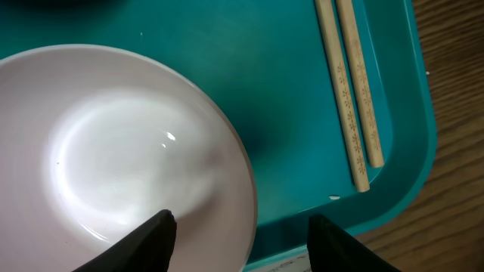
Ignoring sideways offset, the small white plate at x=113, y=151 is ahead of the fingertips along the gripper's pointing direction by 1.7 inches.
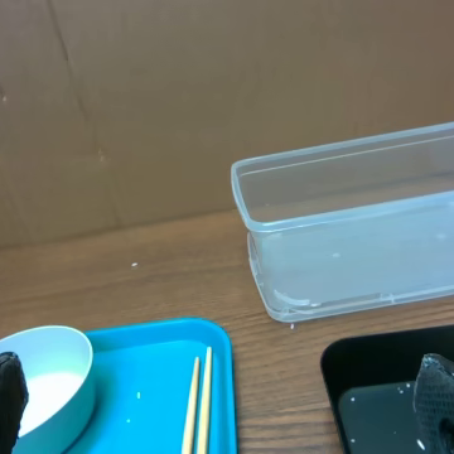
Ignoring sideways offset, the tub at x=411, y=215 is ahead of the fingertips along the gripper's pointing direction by 9.5 inches.
